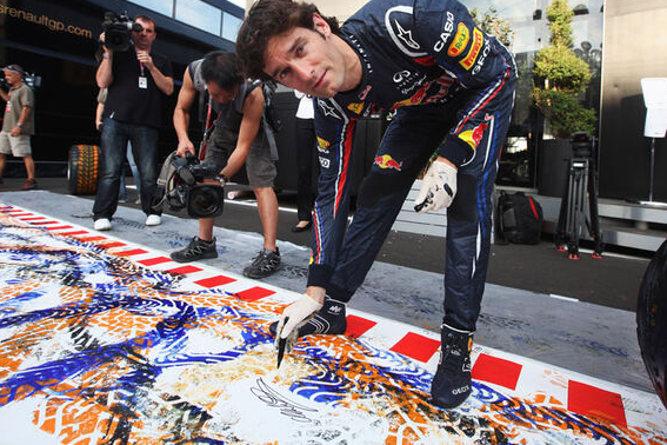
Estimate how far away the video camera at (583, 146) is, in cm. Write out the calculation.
Endpoints: (581, 131), (581, 158)
True size ~ 20.5 cm
Apparent size = 158 - 131 = 27 px
Focal length ~ 370 px
Depth = focal length * true size / apparent size = 370 * 20.5 / 27 = 280.9 cm
